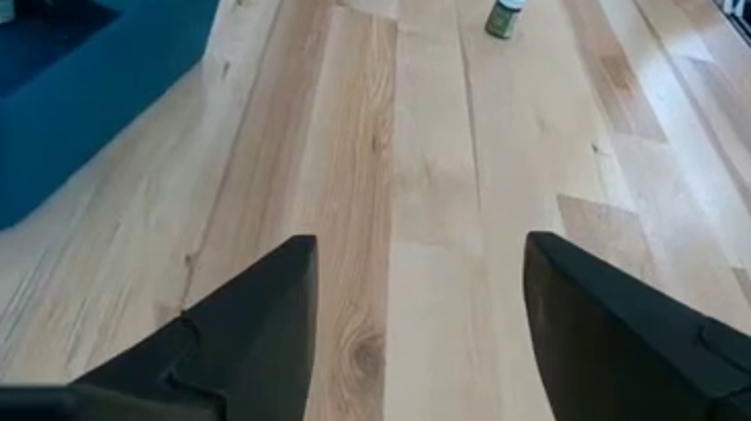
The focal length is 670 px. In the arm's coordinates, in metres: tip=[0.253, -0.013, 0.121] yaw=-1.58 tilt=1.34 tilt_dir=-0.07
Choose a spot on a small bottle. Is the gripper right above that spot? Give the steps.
Small bottle: at (500, 21)
Going straight down, the gripper lands: below the picture
Error right in the picture: about 0.105 m
Error up in the picture: about 0.356 m
Picture right, in the arm's axes = (cos(yaw), sin(yaw)) = (cos(-1.58), sin(-1.58)) = (-0.009, -1.000)
Picture up, in the arm's axes = (-sin(yaw), cos(yaw)) = (1.000, -0.009)
Move = error right * picture right + error up * picture up = 0.105 * (-0.009, -1.000) + 0.356 * (1.000, -0.009) = (0.355, -0.108) m
New position = tip + move = (0.253, -0.013) + (0.355, -0.108) = (0.608, -0.121) m
Distance to move = sqrt(0.355^2 + (-0.108)^2) = 0.371 m
Lined up (within 0.02 m)? 0.371 >= 0.02, so no
